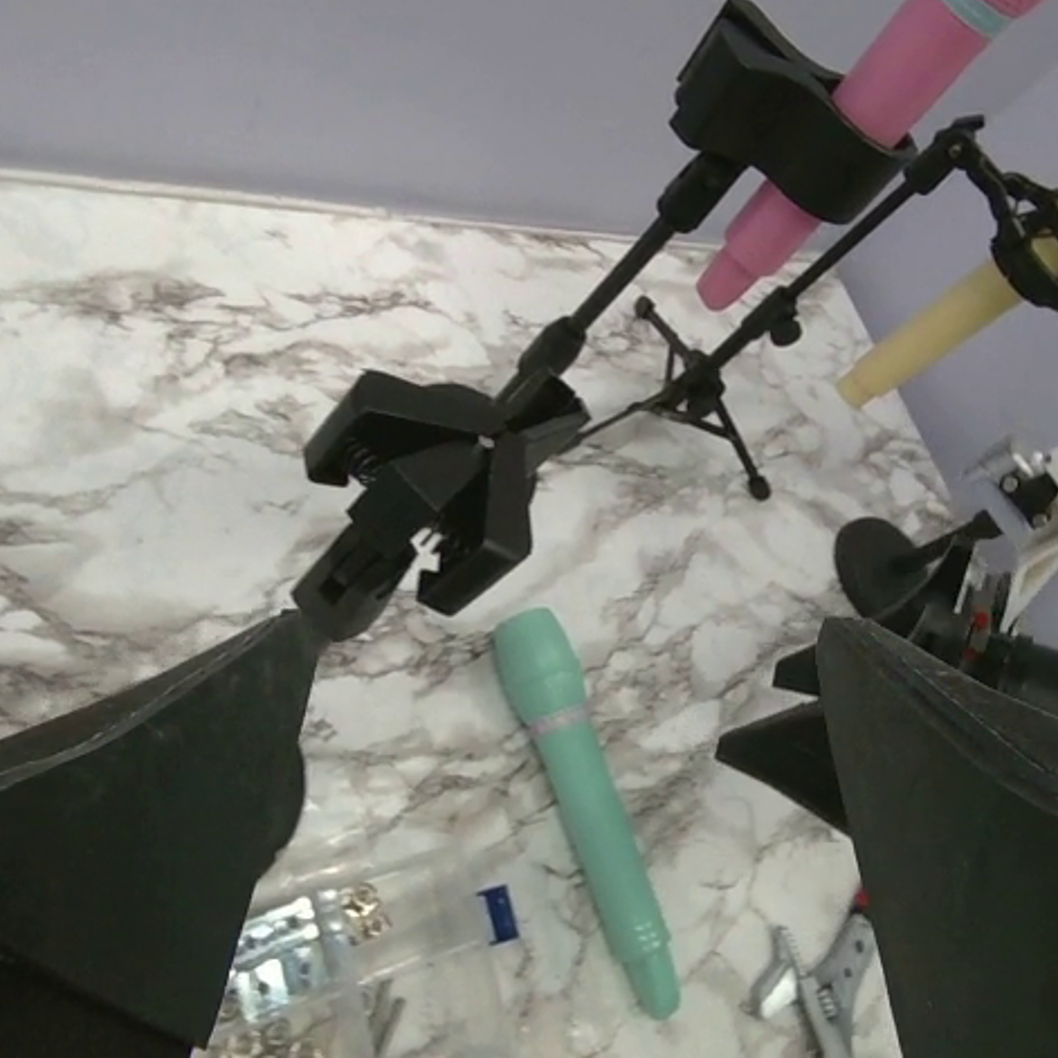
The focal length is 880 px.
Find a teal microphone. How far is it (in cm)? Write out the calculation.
Location: (540, 670)
Edges: (516, 615), (677, 1003)
Apparent span = √((677 − 516)² + (1003 − 615)²) = 420 px
Real span ≈ 23.2 cm
Distance from the camera = focal length × real span ÷ apparent span = 880 × 23.2 ÷ 420 = 48.6 cm
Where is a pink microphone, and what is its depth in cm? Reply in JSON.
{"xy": [944, 25], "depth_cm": 31.1}
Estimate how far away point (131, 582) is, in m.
0.441
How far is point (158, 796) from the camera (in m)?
0.095
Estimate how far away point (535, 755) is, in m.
0.522
